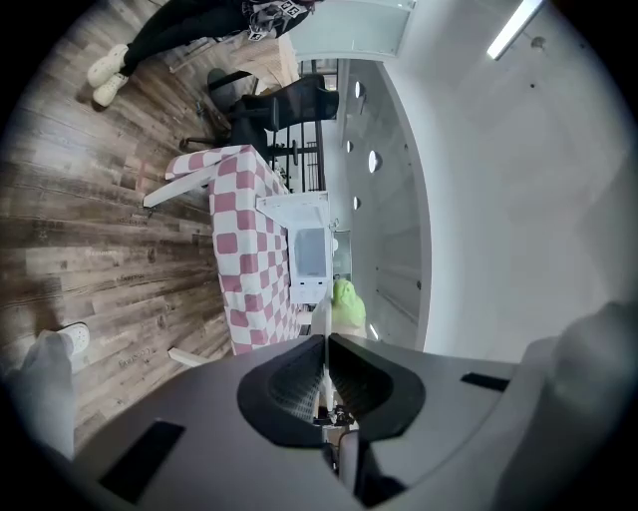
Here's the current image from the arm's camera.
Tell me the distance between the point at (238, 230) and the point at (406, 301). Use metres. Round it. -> 3.94
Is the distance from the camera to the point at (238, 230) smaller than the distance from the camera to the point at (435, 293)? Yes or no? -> yes
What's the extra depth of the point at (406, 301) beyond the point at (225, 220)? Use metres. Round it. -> 2.90
